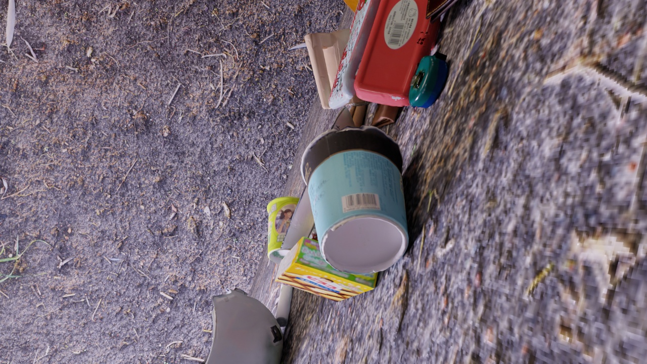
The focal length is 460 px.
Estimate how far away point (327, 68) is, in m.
0.637
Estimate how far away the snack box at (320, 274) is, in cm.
52.6
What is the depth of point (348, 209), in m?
0.397
